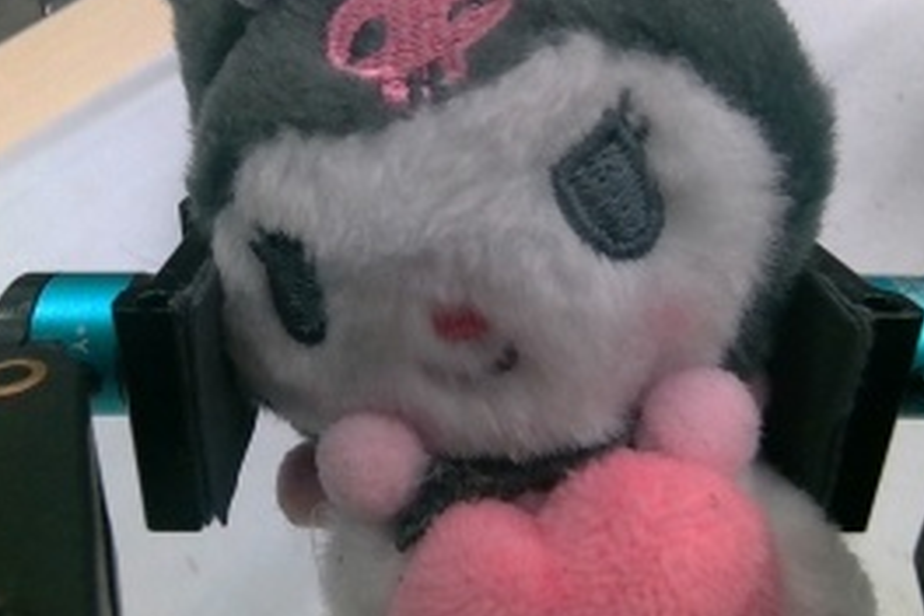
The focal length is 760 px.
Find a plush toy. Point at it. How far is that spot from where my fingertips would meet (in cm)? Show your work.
Where the fingertips would meet: at (482, 267), depth ≈ 11.2 cm
Plush toy: at (509, 180), depth ≈ 6.9 cm
Ahead = object depth − fingertip depth = 6.9 − 11.2 = -4.3 cm
Right of the fingertips ≈ -0.2 cm
Down from the fingertips ≈ -1.0 cm
Straight-line distance = √(ahead² + right² + down²) = √((-4.3)² + (-0.2)² + (-1.0)²) = 4.4 cm
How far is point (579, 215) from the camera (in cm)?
6.9
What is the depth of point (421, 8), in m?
0.07
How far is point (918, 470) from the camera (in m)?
0.30
